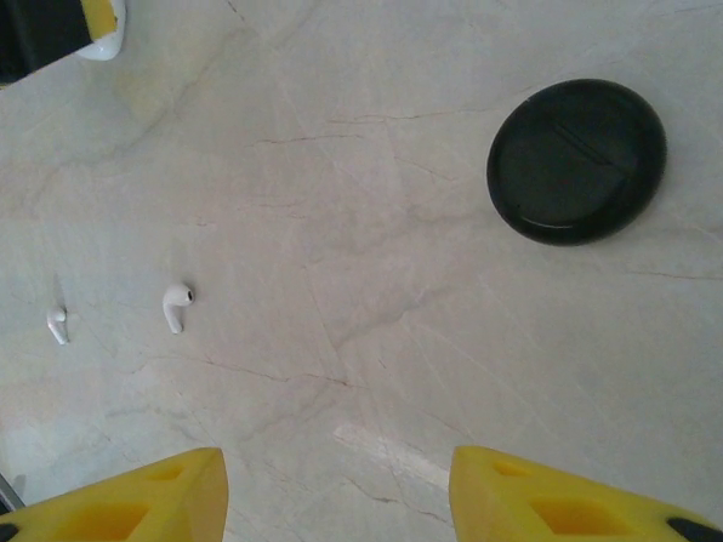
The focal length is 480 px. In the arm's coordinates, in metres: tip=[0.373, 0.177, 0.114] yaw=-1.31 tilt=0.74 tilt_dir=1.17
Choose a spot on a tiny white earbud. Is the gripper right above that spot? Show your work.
Tiny white earbud: at (180, 296)
Going straight down, the gripper lands at: (499, 377)
Error right in the image: about -0.183 m
Error up in the image: about 0.028 m
Image right, in the arm's axes = (cos(yaw), sin(yaw)) = (cos(-1.31), sin(-1.31)) = (0.258, -0.966)
Image up, in the arm's axes = (-sin(yaw), cos(yaw)) = (0.966, 0.258)
Move = error right * image right + error up * image up = -0.183 * (0.258, -0.966) + 0.028 * (0.966, 0.258) = (-0.020, 0.184) m
Goal = tip + move = (0.373, 0.177) + (-0.020, 0.184) = (0.353, 0.361) m
Length of the move = sqrt((-0.020)^2 + 0.184^2) = 0.185 m
Lined up (within 0.02 m)? 0.185 >= 0.02, so no
